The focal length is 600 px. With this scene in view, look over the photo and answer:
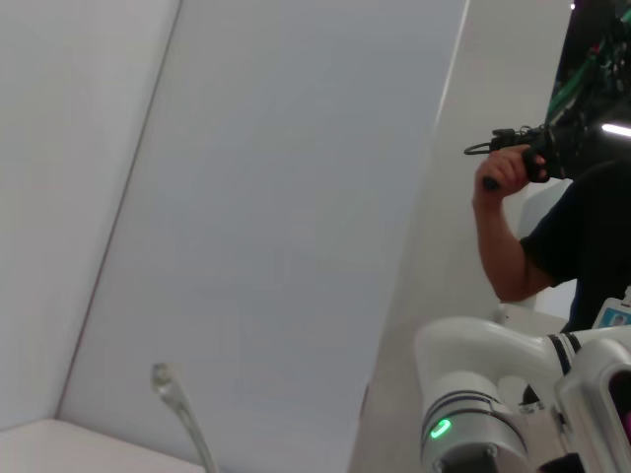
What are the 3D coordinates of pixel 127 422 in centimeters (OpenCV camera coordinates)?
(-23.8, 24.1, 79.6)

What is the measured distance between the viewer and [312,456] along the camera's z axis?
77.6 cm

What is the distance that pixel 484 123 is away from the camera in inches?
70.17

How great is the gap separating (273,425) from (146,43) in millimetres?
536

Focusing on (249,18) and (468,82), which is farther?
(468,82)

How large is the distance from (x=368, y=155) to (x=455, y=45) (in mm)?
193

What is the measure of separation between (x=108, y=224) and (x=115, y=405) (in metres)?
0.243

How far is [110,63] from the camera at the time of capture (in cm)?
74.0

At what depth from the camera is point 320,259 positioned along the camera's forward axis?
0.809 m

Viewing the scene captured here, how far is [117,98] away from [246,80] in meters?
0.180

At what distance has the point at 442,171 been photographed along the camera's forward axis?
176.7cm

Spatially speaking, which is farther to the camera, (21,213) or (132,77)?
(132,77)

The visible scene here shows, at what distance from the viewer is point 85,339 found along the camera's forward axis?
813mm

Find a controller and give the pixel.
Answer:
[535, 166]

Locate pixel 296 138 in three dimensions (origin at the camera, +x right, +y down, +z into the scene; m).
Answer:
(-0.017, -0.140, 0.834)

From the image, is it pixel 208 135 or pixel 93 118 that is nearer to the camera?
pixel 93 118

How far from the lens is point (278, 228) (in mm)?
818

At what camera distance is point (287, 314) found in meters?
0.802
